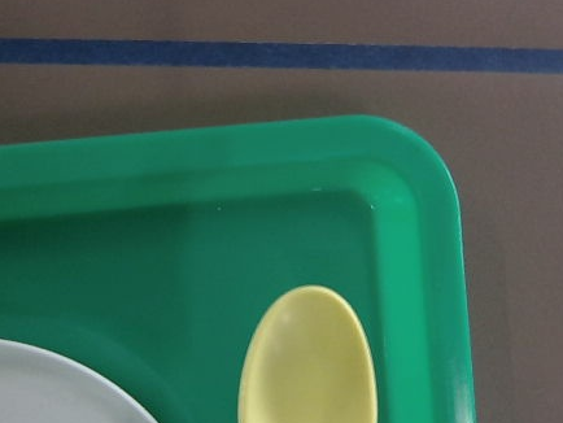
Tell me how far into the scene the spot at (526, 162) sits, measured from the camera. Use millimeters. The range from the camera to the spot at (526, 162) is 248 millimeters.
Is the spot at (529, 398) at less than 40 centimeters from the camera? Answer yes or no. yes
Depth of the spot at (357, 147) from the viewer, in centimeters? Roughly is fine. Seen from the camera, the spot at (357, 147) lies at a depth of 21 centimeters.
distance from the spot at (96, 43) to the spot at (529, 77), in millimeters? The distance separating the spot at (96, 43) and the spot at (529, 77) is roughly 174 millimeters.
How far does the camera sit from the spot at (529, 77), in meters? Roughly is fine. Looking through the camera, the spot at (529, 77) is about 0.25 meters away.
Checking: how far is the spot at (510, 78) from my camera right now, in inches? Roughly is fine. Relative to the camera, the spot at (510, 78) sits at a depth of 10 inches.
